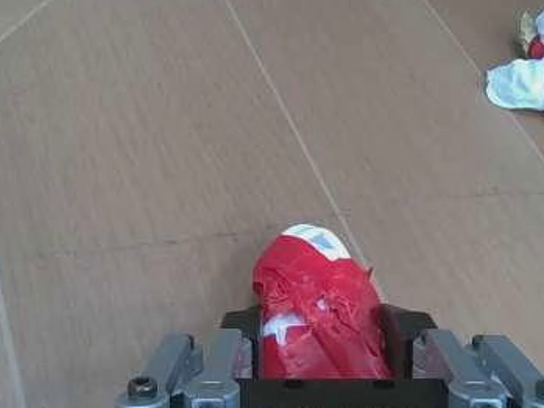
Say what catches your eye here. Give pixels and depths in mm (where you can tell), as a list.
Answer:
- crumpled red-and-white wrapper (315, 315)
- floor (83, 119): 270 mm

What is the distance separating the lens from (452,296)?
0.271m

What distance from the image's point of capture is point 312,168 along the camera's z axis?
11.44 inches

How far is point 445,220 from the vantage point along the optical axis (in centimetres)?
29.6

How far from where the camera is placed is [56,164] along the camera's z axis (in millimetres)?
254

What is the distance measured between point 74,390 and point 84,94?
134mm

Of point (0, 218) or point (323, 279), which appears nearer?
point (323, 279)

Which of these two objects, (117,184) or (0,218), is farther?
(117,184)

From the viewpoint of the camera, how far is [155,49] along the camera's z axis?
12.06 inches

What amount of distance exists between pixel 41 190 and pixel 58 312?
52mm

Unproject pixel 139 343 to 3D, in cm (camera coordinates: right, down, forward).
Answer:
(-4.8, 5.0, 22.2)

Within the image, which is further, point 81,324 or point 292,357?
point 81,324

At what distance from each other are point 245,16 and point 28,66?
0.121 meters

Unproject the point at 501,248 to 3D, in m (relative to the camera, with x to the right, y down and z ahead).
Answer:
(0.112, 0.022, 0.296)

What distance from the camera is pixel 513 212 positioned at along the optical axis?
31.1 centimetres

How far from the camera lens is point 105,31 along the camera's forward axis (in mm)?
303

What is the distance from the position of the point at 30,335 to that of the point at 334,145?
163 millimetres

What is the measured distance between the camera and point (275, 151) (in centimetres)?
29.0
